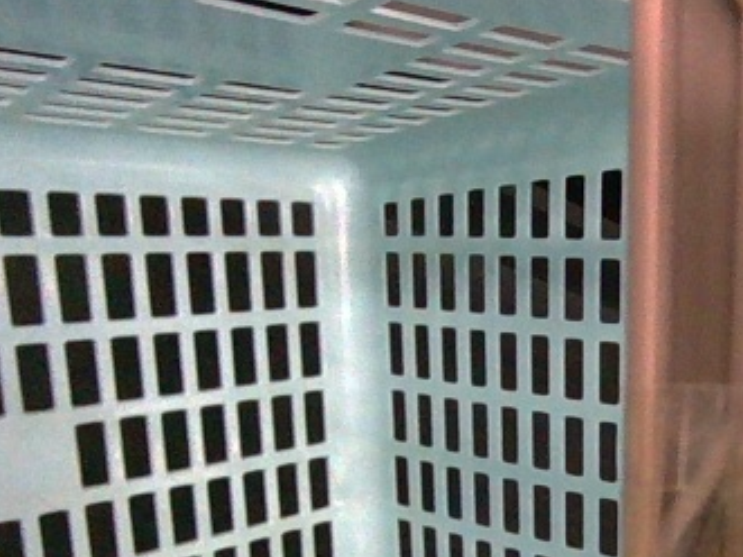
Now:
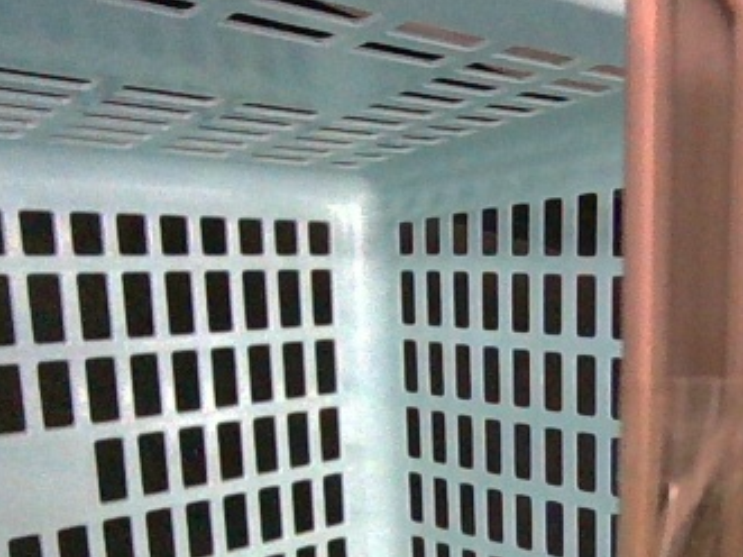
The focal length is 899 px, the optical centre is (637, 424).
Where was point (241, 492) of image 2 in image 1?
[225, 476]
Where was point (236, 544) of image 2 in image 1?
[221, 528]
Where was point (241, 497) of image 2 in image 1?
[225, 481]
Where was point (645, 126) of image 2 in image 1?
moved
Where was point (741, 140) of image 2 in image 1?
moved
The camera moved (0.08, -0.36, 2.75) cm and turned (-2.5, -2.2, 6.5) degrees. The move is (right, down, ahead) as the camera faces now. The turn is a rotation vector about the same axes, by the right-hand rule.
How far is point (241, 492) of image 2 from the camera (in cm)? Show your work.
Same point in image 1: (225, 476)
Lens distortion: small
With the camera's turn undone = (225, 476) rotated by (2.5, 2.2, -6.5) degrees = (273, 480)
Disparity in x = 273 - 241 = 32 px
Pixels from centre = 273 - 637 = -364 px
Depth = (focal length · move right - pixels from centre · move ahead) / disparity = (899 · 0.08 - (-364) · 2.75) / 32 = (71.92 - (-1001)) / 32 = 1072.92 / 32 = 33.5 cm
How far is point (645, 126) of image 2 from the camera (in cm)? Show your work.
Same point in image 1: it moved, so can't triangulate
Depth ≈ 6.8 cm
